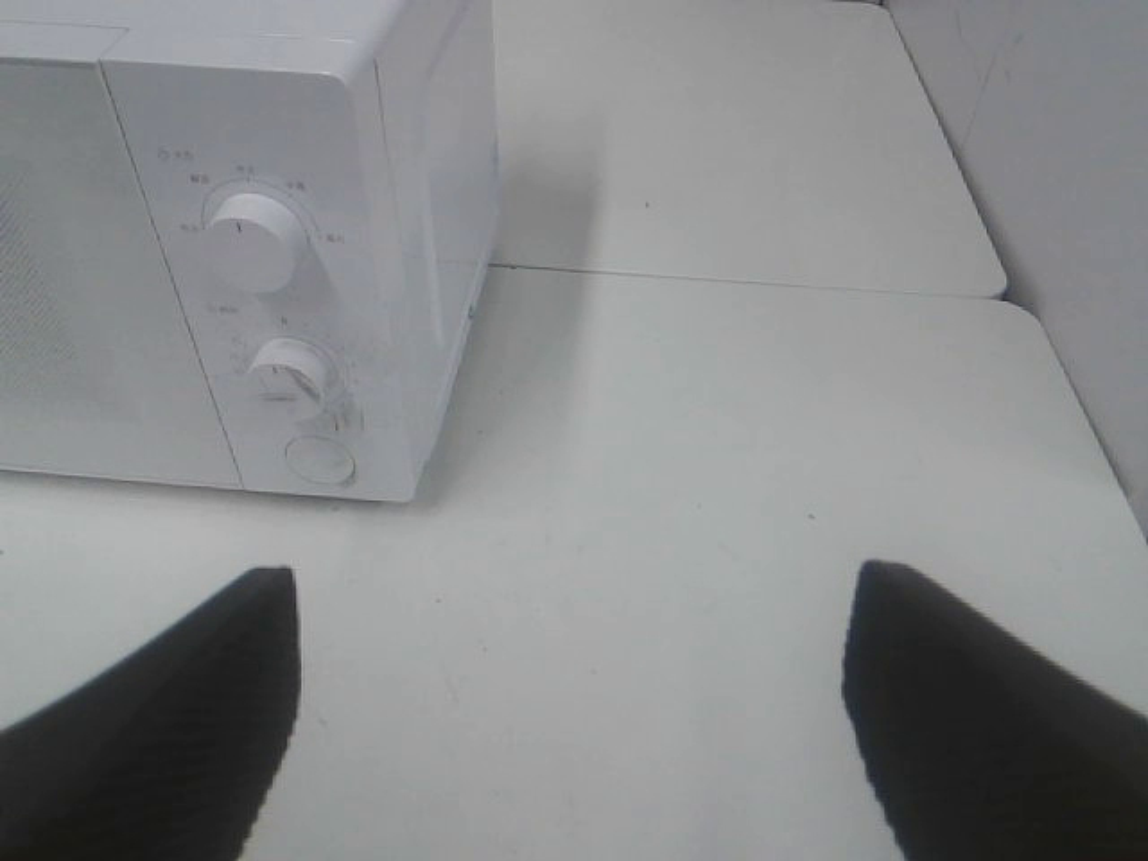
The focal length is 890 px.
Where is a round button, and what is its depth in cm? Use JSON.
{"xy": [316, 458], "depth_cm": 46.1}
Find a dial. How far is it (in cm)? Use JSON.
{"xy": [296, 375], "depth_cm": 39.9}
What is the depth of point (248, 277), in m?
0.365
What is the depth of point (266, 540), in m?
0.481
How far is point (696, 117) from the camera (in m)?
0.846
